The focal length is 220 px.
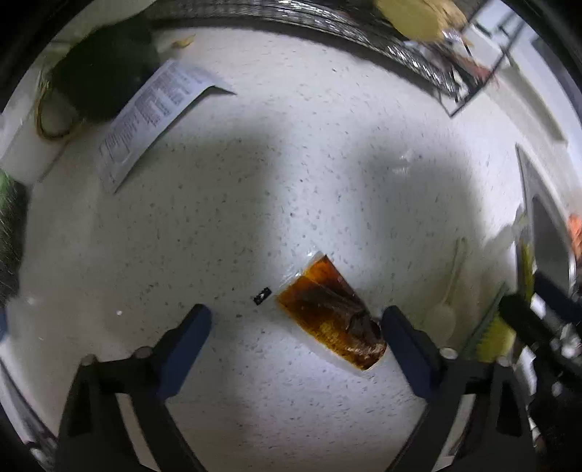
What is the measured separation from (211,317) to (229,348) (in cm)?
1.8

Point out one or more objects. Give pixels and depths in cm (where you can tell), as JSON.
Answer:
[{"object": "white plastic spoon", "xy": [446, 305], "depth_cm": 11.1}, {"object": "printed paper slip", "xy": [156, 120]}, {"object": "brown sauce sachet", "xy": [329, 314], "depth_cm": 9.6}, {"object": "yellow sponge brush", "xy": [489, 334]}]

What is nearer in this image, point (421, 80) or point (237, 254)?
point (237, 254)

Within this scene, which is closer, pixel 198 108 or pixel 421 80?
pixel 198 108

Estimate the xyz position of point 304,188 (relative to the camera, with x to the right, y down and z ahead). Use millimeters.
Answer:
(6, -27, 108)

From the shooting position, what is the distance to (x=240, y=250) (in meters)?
0.101

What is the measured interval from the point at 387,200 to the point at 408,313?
65 mm

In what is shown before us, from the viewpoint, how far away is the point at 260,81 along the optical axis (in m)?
0.112

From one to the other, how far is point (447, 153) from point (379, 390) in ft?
0.544

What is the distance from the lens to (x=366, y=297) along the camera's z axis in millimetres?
106

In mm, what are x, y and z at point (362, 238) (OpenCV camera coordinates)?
(35, -2, 109)

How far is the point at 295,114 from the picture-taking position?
0.366 feet

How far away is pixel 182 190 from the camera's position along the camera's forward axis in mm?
101

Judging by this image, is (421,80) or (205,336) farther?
(421,80)

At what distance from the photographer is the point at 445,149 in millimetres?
123

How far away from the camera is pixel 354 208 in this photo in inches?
4.32

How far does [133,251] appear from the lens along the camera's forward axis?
9.4 cm
